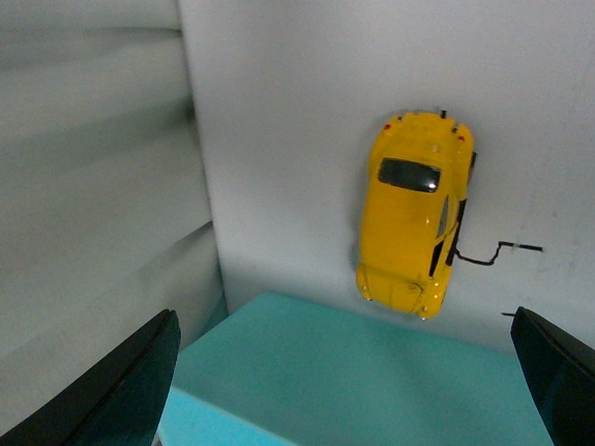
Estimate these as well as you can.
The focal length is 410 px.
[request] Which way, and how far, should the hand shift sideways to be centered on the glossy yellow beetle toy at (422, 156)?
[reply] For the fingers to line up with the glossy yellow beetle toy at (422, 156), the hand should shift 1.7 inches to the right.
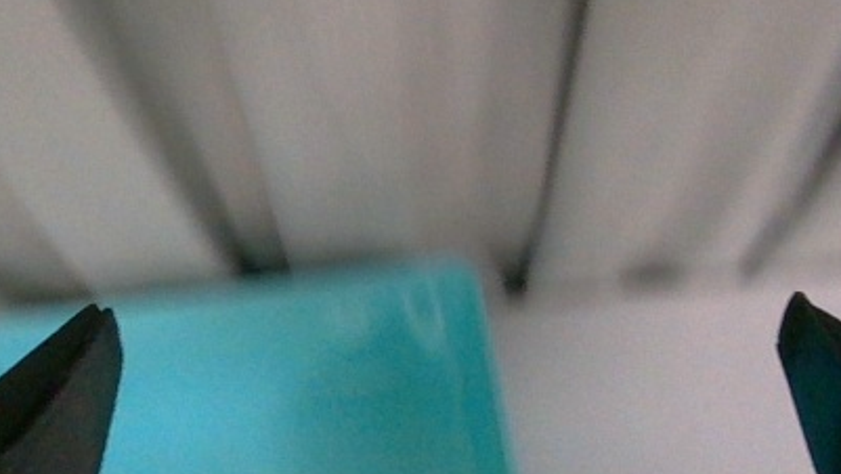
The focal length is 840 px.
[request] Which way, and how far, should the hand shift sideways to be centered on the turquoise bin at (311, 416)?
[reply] For the fingers to line up with the turquoise bin at (311, 416), the hand should shift 1.3 inches to the left.
